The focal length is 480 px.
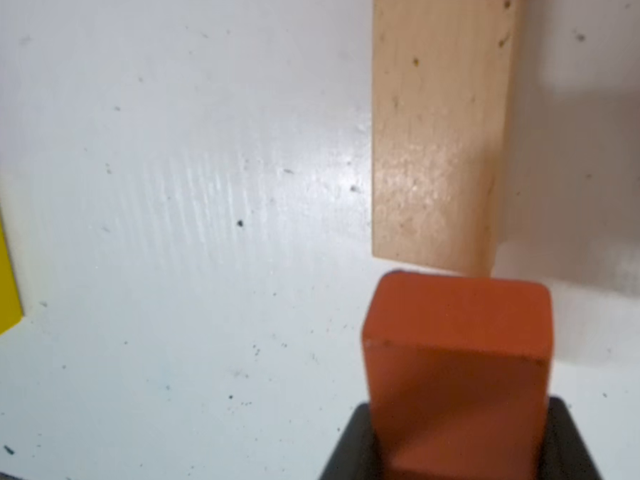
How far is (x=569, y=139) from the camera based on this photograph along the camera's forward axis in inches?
3.82

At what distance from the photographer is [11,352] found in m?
0.221

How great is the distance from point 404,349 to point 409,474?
3.1 centimetres

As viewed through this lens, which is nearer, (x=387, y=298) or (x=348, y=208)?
(x=387, y=298)

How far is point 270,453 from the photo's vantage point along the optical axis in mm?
186

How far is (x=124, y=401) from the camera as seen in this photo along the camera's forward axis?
205 millimetres

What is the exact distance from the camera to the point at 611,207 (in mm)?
99

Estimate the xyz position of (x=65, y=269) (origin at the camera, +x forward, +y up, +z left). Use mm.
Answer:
(188, -7, 79)

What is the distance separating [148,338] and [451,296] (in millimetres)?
129

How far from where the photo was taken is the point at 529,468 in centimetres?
8.9

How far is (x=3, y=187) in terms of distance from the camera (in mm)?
183

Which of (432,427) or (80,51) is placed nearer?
(432,427)

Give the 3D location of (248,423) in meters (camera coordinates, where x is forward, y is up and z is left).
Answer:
(0.184, -0.056, 0.020)

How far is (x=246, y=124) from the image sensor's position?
13.2 centimetres

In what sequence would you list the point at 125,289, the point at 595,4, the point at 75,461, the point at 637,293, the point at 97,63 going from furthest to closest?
the point at 75,461, the point at 125,289, the point at 97,63, the point at 637,293, the point at 595,4

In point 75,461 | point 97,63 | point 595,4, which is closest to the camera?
point 595,4

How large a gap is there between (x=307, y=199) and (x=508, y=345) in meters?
0.073

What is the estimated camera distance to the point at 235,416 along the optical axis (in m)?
0.185

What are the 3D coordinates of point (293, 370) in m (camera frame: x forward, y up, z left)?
(0.164, -0.037, 0.006)

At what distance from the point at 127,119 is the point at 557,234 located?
121 mm

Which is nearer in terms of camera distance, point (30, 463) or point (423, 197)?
point (423, 197)

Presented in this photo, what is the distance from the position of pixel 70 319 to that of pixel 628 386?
0.597 ft
